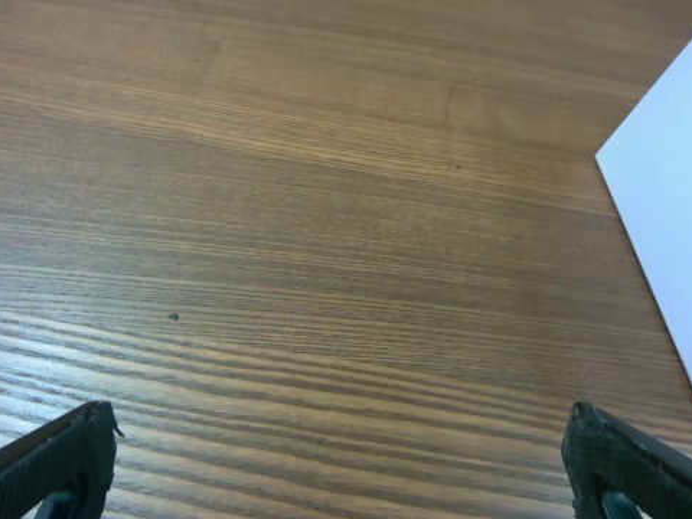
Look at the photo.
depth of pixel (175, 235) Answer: 9.1 in
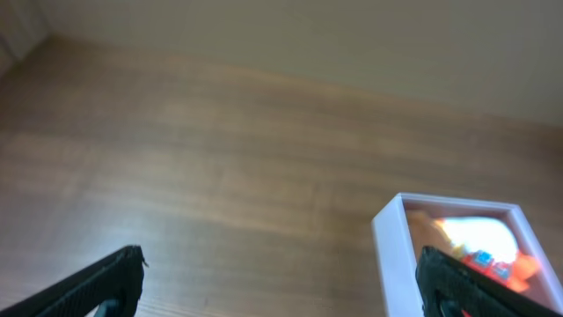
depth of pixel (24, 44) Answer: 23.2 in
